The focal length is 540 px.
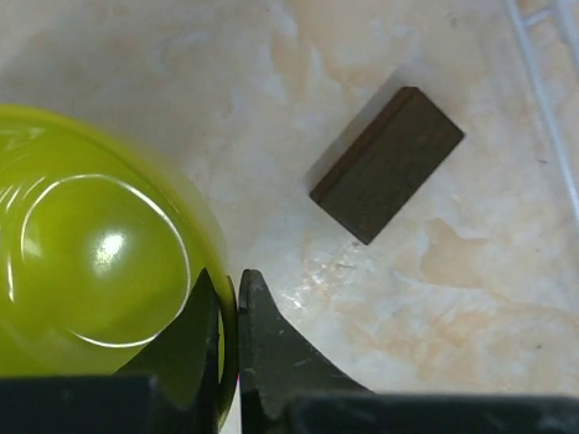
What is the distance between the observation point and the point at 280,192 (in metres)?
0.226

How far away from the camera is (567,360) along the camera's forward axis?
0.278 metres

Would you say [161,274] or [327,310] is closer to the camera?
[161,274]

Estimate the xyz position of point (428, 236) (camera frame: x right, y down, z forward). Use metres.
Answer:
(0.060, 0.008, 0.245)

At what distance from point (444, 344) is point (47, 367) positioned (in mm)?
177

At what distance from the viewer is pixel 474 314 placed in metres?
0.260

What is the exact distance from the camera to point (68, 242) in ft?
0.587

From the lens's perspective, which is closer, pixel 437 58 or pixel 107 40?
pixel 107 40

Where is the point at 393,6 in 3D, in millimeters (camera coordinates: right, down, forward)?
(40, -83, 216)

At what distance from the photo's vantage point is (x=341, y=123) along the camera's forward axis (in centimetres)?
22.3

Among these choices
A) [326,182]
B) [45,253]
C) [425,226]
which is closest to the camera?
[45,253]

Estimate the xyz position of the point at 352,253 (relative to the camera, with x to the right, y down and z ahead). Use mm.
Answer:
(27, 16, 239)

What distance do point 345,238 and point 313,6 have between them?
0.096m

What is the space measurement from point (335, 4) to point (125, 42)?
8.2cm

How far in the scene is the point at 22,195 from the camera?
168mm

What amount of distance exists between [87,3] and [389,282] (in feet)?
0.561

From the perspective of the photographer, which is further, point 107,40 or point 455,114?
point 455,114

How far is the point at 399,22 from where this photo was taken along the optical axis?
21.8 centimetres

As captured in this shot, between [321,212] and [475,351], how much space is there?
106 millimetres

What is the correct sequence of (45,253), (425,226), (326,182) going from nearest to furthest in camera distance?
(45,253) < (326,182) < (425,226)

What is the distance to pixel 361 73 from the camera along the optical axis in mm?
220

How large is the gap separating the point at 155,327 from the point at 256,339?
10.2cm

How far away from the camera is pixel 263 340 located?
9.5cm
